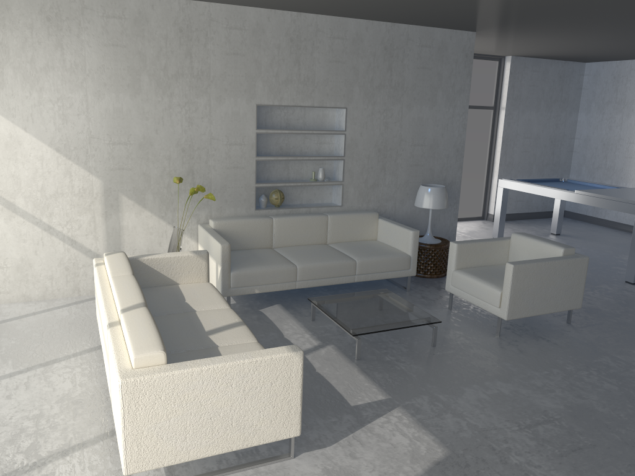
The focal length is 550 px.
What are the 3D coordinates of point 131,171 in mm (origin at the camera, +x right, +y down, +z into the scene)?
(-1594, -570, 4705)

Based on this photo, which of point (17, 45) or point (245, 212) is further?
point (245, 212)

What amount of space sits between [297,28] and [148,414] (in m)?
3.85

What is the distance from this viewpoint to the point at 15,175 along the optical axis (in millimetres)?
4353

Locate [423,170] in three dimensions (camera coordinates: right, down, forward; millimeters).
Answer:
(1151, -728, 5951)

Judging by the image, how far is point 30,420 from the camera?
2.92m

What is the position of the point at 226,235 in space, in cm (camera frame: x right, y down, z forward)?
(-82, -3, 494)

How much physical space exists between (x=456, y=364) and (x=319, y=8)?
10.4 feet

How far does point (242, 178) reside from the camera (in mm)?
5130

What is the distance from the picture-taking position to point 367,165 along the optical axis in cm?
565

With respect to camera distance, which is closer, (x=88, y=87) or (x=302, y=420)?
(x=302, y=420)

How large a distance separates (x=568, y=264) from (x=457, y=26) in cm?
266

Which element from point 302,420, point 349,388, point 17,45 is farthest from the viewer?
point 17,45

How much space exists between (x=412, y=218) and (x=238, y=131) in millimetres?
2168

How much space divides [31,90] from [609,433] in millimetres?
4583

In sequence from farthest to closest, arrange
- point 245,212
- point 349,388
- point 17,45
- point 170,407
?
1. point 245,212
2. point 17,45
3. point 349,388
4. point 170,407

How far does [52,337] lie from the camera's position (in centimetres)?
393

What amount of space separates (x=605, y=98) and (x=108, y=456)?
8.59m

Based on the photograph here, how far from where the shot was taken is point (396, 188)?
5.86 meters

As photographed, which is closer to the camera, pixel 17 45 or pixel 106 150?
pixel 17 45

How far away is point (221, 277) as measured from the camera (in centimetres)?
439

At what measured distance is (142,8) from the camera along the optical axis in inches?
175

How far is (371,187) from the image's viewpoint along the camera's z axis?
18.8ft
